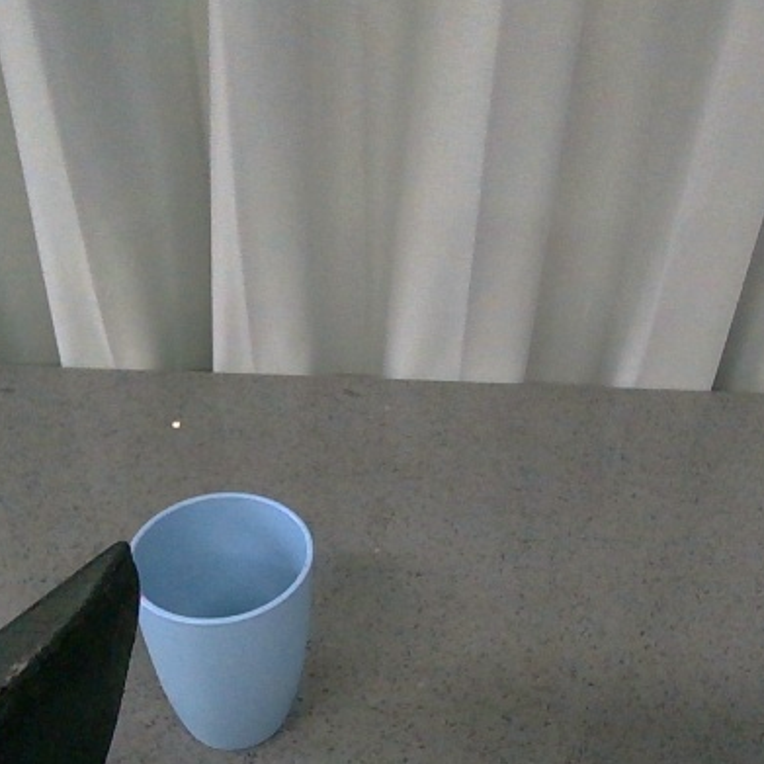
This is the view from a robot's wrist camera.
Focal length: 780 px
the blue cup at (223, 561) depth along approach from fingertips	22.3 cm
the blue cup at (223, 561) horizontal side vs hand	Left
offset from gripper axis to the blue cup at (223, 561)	Left by 8.8 cm, down by 19.3 cm
